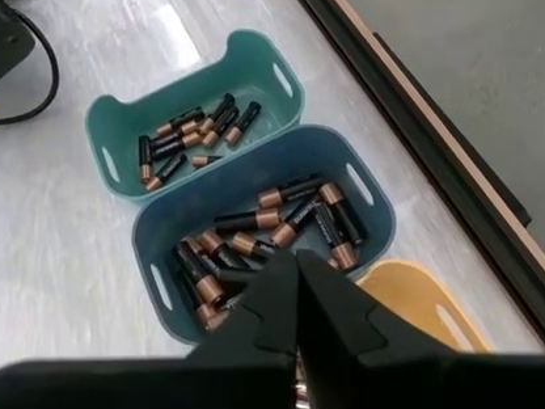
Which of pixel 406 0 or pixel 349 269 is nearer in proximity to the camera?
pixel 349 269

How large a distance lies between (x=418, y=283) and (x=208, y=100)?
0.230m

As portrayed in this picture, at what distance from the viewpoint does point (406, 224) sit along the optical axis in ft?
1.039

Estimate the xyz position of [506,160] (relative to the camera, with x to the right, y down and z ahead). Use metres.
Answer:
(0.676, -0.127, 1.251)

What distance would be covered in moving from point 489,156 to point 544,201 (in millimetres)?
187

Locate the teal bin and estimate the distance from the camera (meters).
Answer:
(119, 116), 0.341 meters

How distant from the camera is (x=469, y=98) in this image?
1345 millimetres

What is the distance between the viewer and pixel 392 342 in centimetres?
6.2

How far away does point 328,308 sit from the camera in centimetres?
7.3

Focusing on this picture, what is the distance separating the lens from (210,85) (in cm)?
36.1

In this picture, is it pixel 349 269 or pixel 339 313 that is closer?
pixel 339 313

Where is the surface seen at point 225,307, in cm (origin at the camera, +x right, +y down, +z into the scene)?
(-3.2, 6.9, 28.6)

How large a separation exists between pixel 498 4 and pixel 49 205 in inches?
64.65

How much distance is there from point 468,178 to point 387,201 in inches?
3.49

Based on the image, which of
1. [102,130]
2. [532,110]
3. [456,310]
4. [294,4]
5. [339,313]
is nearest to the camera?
[339,313]

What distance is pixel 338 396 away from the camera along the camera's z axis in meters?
0.069

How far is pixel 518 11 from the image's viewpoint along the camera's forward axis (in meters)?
1.465

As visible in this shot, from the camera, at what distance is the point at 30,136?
0.390 meters
